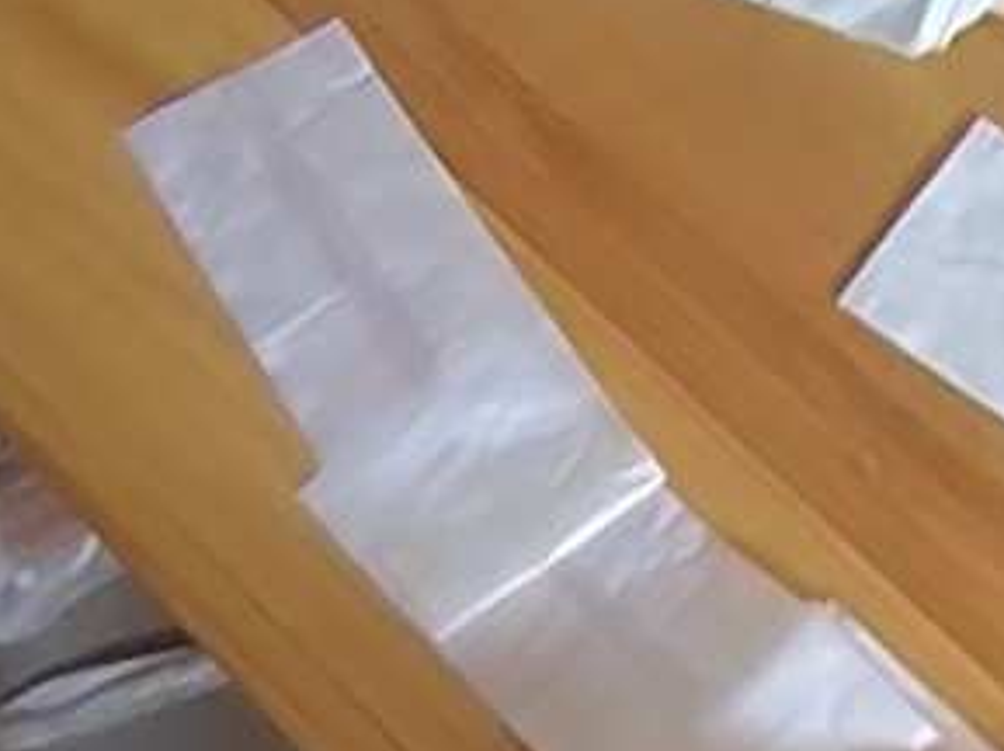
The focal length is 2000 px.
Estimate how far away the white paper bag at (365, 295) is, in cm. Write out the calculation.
Opposite edges: (199, 86), (542, 571)
Physical size ≈ 17.6 cm
Size in the image = √((542 - 199)² + (571 - 86)²) = 594 px
Depth = focal length · physical size / size in the image = 2000 · 17.6 / 594 = 59.3 cm
